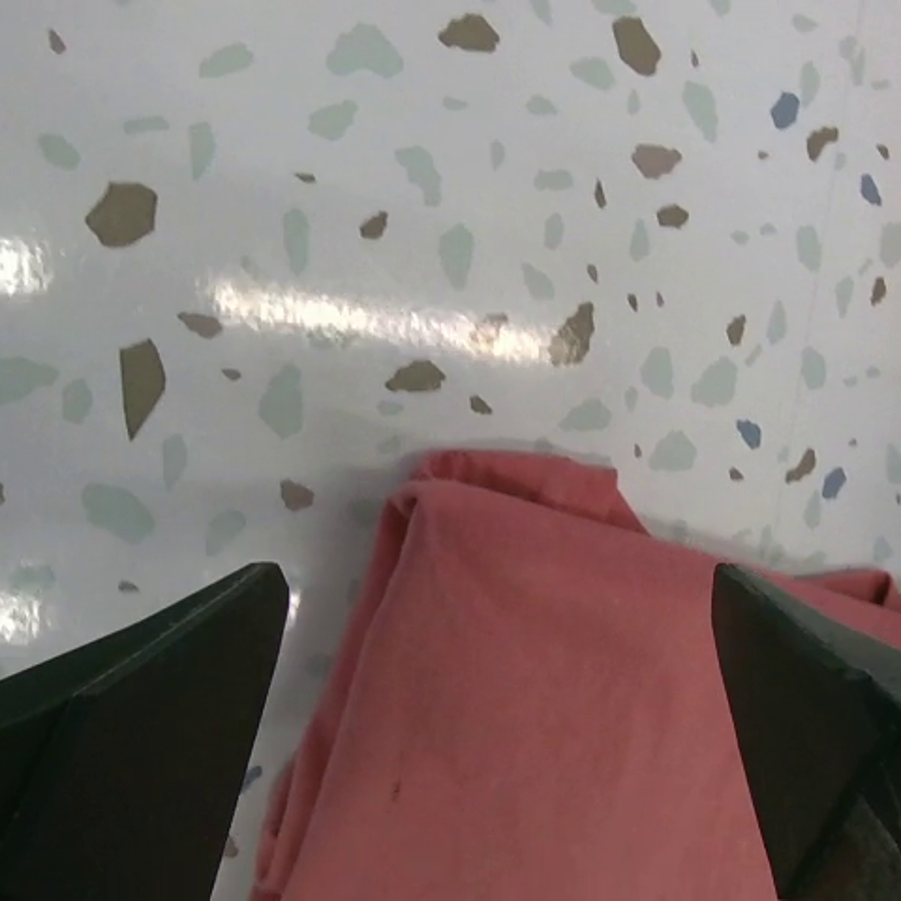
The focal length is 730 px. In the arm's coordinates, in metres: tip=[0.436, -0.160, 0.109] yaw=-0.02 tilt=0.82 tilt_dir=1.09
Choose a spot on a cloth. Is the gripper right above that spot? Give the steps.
Cloth: pixel (520, 736)
Going straight down, the gripper lands at: (386, 503)
Gap right in the picture ≈ 0.043 m
Gap up in the picture ≈ -0.081 m
Picture right, in the arm's axes = (cos(yaw), sin(yaw)) = (cos(-0.02), sin(-0.02)) = (1.000, -0.020)
Picture up, in the arm's axes = (-sin(yaw), cos(yaw)) = (0.020, 1.000)
Move = gap right * picture right + gap up * picture up = 0.043 * (1.000, -0.020) + (-0.081) * (0.020, 1.000) = (0.041, -0.082) m
Target = tip + move = (0.436, -0.160) + (0.041, -0.082) = (0.477, -0.242) m
Distance to move = sqrt(0.041^2 + (-0.082)^2) = 0.092 m
Lined up (within 0.02 m)? 0.092 >= 0.02, so no
